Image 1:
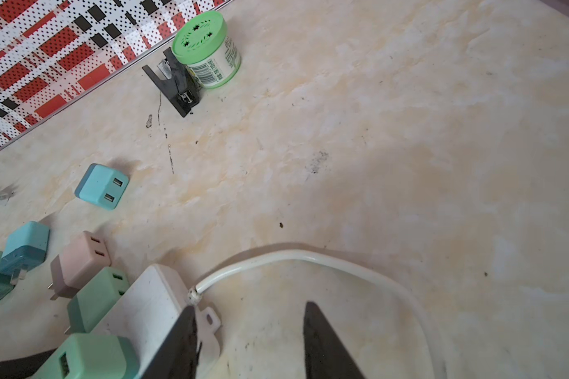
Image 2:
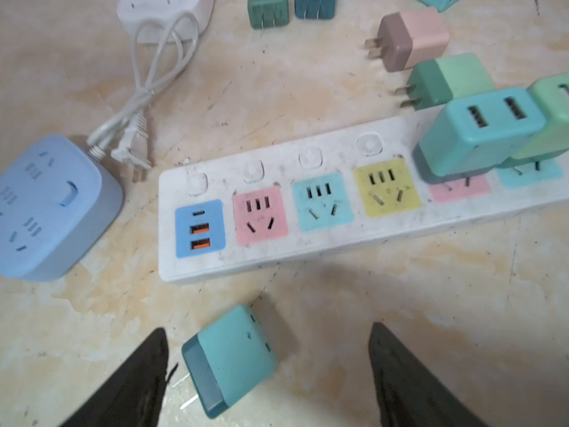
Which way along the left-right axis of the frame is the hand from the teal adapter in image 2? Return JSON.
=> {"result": "left"}
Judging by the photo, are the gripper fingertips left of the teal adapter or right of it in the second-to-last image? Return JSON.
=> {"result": "right"}
